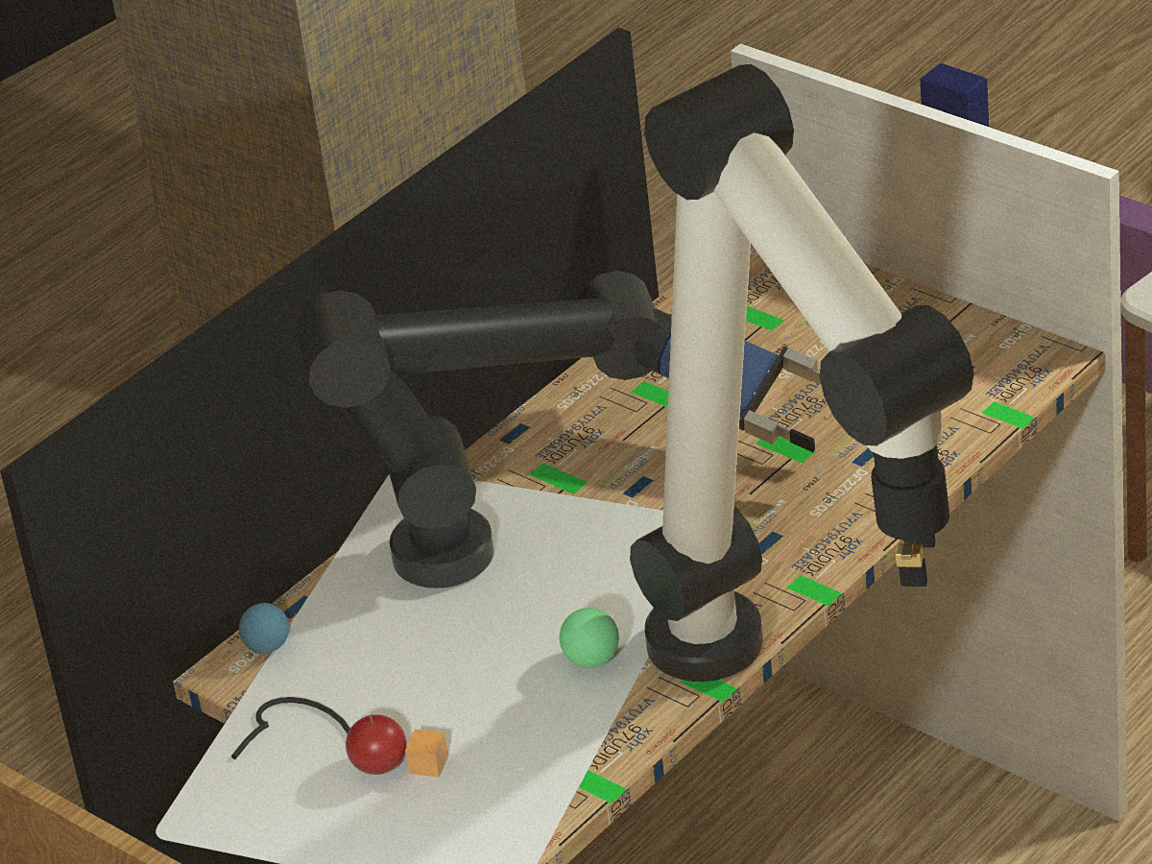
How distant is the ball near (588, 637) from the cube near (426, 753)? 0.23 m
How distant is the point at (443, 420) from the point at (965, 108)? 2.05 m
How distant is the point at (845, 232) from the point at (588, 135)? 0.37 m
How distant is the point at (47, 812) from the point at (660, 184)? 2.73 m
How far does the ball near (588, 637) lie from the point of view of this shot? 3.97 m
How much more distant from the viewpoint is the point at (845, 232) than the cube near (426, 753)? 0.70 m
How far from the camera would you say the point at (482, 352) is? 4.10 m
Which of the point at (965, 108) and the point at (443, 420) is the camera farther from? the point at (965, 108)
